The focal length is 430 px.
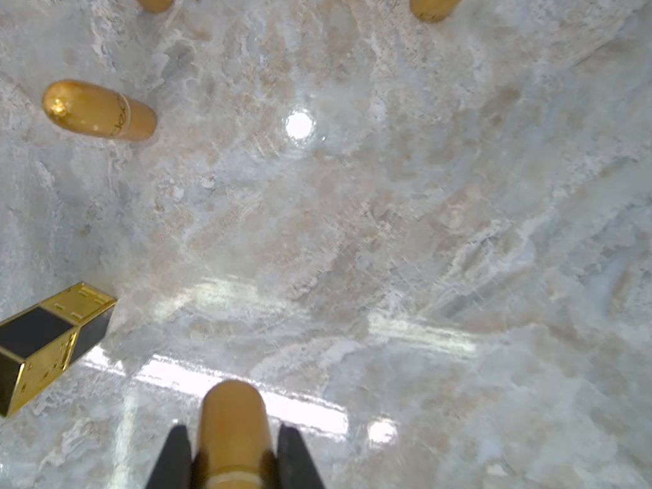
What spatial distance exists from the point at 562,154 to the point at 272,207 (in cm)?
12.8

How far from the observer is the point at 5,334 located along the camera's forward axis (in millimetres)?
145

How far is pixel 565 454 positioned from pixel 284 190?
0.170m

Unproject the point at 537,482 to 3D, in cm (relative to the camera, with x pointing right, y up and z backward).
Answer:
(9.3, -10.1, -23.0)

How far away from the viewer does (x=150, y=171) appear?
0.201 meters

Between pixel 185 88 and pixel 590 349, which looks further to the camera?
pixel 590 349

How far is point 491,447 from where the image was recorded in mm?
226

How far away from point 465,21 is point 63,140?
201 mm

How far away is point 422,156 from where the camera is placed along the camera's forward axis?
0.670 ft

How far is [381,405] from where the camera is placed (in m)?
0.223

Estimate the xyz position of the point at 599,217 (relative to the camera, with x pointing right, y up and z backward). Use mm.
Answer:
(114, 12, -210)

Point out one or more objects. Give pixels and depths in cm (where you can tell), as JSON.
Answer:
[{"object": "square lipstick", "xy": [34, 351], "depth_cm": 14.6}, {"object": "gold lipstick", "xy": [230, 410]}]

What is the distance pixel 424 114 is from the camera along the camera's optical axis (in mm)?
201

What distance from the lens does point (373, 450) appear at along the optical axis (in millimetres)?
226

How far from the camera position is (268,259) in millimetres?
210

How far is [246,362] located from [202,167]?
0.095 m

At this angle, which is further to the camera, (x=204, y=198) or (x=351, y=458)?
(x=351, y=458)

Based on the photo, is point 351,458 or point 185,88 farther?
point 351,458
